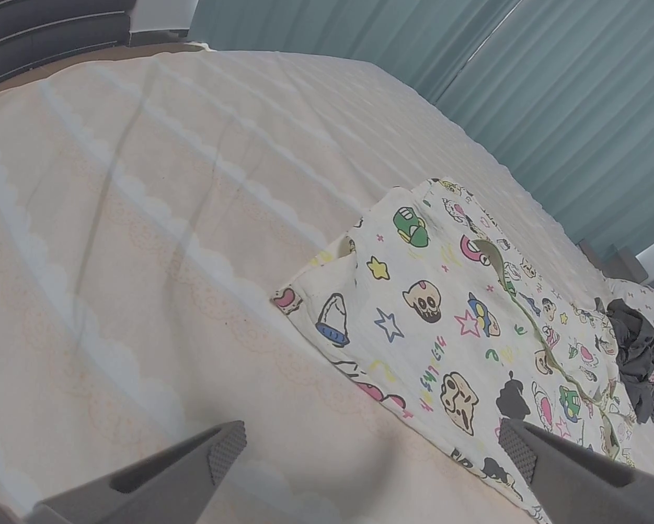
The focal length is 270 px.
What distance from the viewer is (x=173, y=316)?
0.423 ft

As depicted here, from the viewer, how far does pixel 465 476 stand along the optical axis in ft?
0.423

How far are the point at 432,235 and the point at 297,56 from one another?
62.1 cm

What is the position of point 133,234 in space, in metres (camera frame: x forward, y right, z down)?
(0.146, -0.115, -0.018)

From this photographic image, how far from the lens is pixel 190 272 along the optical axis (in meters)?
0.149

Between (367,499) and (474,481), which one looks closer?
(367,499)

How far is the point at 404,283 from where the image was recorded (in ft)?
0.728

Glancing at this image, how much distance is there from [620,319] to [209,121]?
36.67 inches

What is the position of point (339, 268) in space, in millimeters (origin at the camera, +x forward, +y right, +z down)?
(170, 7, 4)

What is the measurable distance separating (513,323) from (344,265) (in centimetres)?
22.6

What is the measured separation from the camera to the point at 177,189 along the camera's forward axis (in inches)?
7.20

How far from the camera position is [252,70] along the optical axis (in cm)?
40.3

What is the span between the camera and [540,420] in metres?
0.188

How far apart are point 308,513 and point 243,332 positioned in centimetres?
9.5

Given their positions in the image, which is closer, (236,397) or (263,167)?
(236,397)

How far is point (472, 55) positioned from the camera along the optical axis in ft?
3.441

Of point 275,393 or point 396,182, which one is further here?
point 396,182

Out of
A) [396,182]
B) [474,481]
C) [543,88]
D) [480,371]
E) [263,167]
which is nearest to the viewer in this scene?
[474,481]

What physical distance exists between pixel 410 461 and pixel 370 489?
3.2 cm

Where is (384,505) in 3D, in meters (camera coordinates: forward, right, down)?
(0.105, 0.026, 0.126)

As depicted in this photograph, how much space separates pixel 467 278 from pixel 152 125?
13.44 inches

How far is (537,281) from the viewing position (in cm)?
38.8

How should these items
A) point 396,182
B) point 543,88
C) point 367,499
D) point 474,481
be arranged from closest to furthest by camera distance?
point 367,499 < point 474,481 < point 396,182 < point 543,88
